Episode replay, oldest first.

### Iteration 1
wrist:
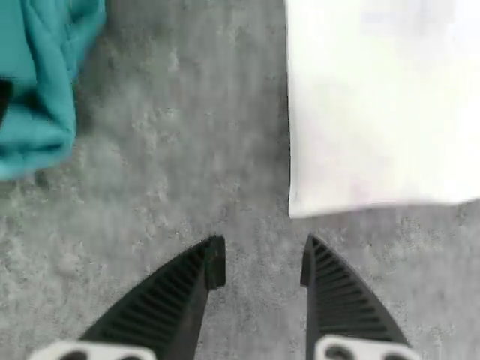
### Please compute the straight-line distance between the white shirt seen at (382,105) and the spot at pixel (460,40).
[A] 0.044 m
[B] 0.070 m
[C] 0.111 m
[A] 0.044 m

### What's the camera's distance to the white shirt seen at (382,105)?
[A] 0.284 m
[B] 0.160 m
[B] 0.160 m

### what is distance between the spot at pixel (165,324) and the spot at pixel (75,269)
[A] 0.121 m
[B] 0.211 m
[A] 0.121 m


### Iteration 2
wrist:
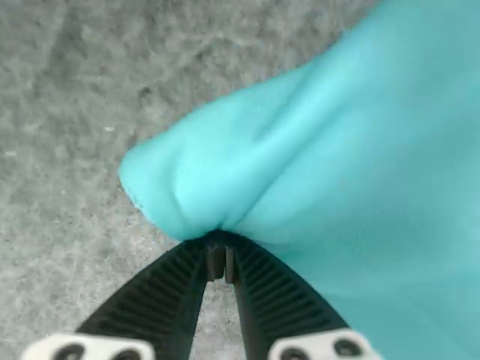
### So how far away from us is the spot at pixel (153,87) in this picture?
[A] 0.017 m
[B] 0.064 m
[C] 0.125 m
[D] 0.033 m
[C] 0.125 m

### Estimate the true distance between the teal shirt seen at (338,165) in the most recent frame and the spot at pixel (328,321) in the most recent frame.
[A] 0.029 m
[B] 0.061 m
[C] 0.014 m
[B] 0.061 m

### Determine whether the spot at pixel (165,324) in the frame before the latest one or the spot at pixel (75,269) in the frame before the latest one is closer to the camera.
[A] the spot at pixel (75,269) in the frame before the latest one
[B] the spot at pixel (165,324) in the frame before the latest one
[B] the spot at pixel (165,324) in the frame before the latest one

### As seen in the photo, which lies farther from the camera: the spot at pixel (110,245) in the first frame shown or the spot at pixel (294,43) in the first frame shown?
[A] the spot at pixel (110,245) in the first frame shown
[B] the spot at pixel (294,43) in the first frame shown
[A] the spot at pixel (110,245) in the first frame shown

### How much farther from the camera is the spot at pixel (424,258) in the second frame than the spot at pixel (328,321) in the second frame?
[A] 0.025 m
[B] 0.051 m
[B] 0.051 m

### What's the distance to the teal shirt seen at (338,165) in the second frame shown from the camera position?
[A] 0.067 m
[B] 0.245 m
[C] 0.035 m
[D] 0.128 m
[D] 0.128 m

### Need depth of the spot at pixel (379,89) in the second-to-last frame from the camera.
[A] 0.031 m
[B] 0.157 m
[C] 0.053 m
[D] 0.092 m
[B] 0.157 m

